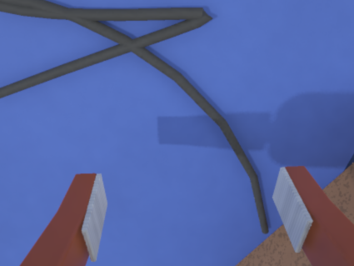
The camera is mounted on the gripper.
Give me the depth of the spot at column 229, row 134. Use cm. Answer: Roughly 15.7 centimeters from the viewpoint.
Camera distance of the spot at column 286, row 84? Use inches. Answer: Approximately 5.7 inches.
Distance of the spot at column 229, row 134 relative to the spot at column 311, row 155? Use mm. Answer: Approximately 56 millimeters.
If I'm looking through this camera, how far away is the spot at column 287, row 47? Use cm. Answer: I'd say 13.3 centimeters.
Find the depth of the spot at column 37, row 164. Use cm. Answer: Looks like 18.3 centimeters.
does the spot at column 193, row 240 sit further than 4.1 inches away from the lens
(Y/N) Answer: Y
